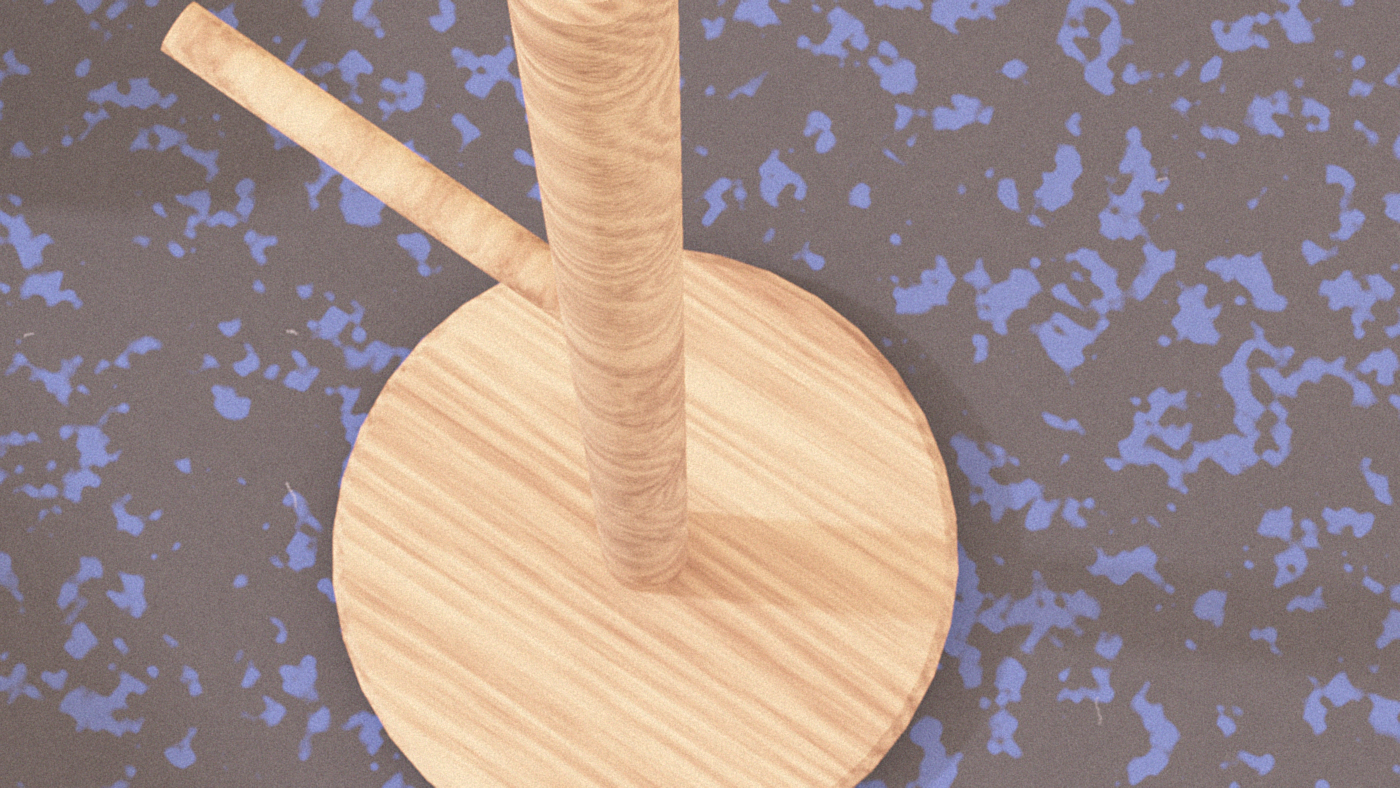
more distant: the spot at pixel (397,767) or the spot at pixel (343,153):
The spot at pixel (397,767)
depth to the spot at pixel (674,755):
85.3 cm
real distance the spot at pixel (674,755) to the spot at pixel (558,542):
5.7 cm
the spot at pixel (890,465) camera depth:
86.6 cm
viewer distance to the spot at pixel (647,568):
82.4 cm
the spot at pixel (397,767) ↔ the spot at pixel (647,568) distance:
8.8 cm
depth of the spot at pixel (280,187):
89.4 cm
the spot at pixel (558,542) depth estimate:
86.3 cm
